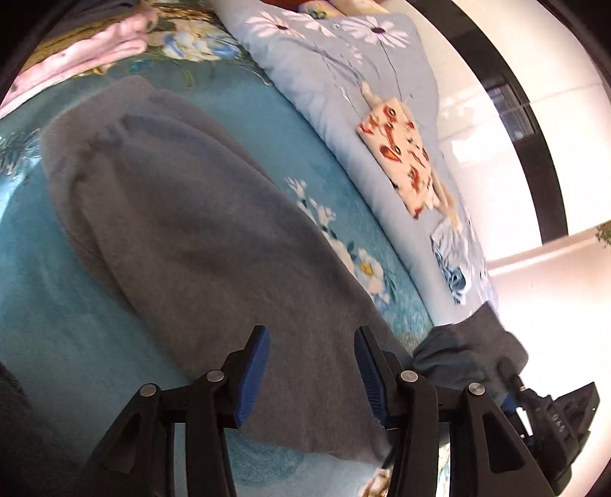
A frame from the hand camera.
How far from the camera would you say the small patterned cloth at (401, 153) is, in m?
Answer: about 0.423 m
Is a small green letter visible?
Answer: no
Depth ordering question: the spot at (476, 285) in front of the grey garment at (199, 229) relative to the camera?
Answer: no
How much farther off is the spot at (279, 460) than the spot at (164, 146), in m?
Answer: about 0.026 m
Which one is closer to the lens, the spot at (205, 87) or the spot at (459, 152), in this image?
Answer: the spot at (205, 87)
